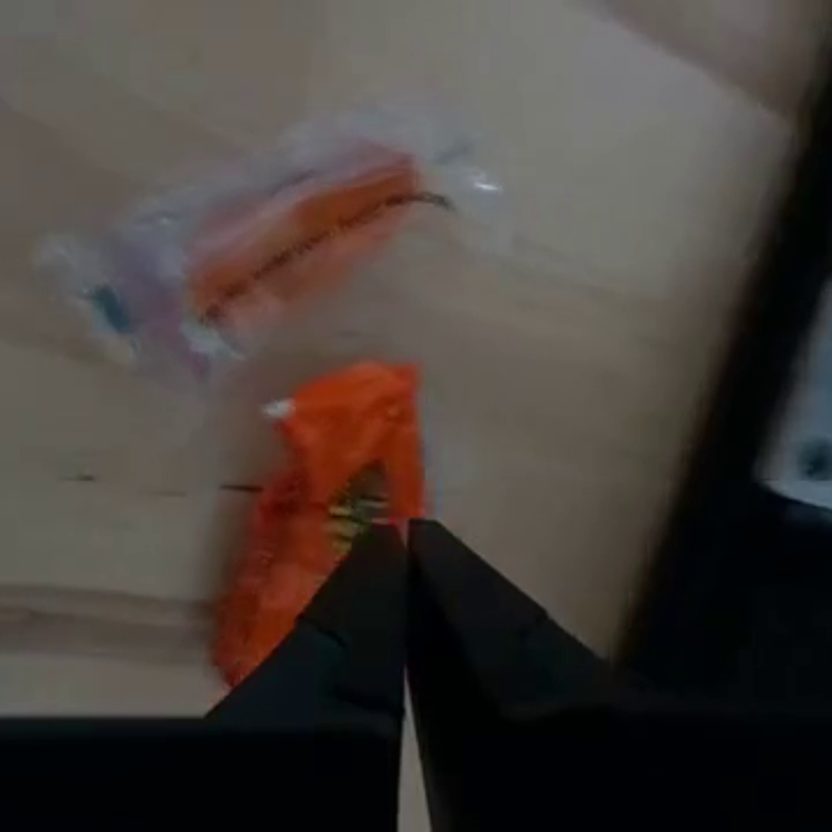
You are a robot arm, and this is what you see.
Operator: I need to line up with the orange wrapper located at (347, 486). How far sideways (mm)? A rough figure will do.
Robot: left by 5 millimeters
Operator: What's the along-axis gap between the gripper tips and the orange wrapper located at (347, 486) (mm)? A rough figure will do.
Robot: 39 millimeters
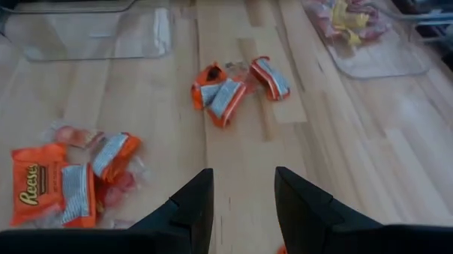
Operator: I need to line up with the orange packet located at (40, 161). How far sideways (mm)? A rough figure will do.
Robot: left by 204 millimeters
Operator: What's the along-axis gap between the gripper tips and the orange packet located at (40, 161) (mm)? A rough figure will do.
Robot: 145 millimeters
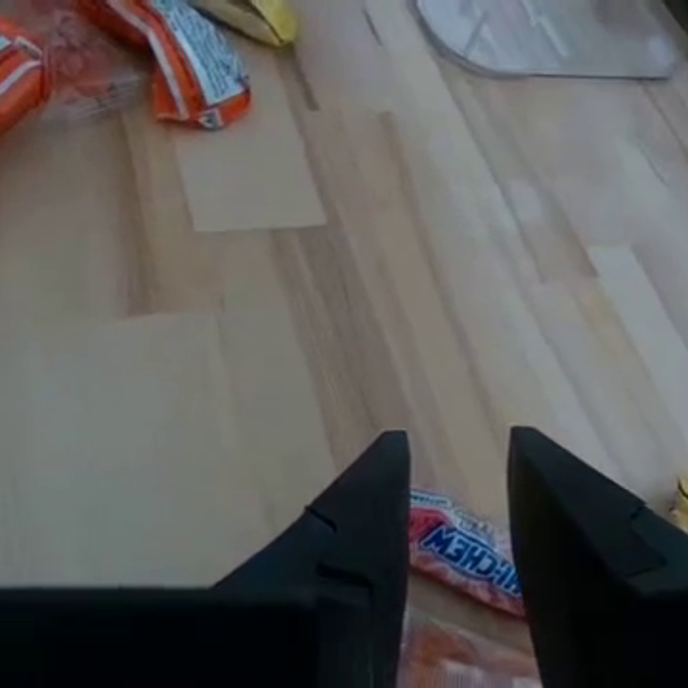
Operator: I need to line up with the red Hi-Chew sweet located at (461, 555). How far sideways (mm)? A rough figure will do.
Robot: right by 8 millimeters
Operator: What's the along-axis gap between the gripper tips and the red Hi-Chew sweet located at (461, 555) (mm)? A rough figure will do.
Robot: 27 millimeters
